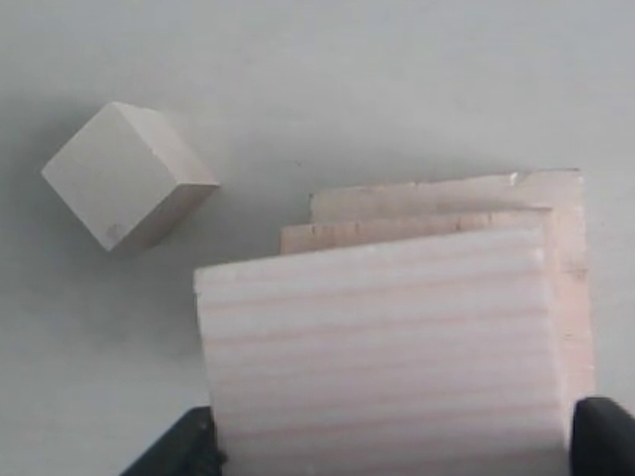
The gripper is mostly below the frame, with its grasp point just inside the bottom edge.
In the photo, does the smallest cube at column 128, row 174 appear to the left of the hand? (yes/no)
Yes.
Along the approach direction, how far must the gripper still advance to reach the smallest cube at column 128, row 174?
6.9 in forward.
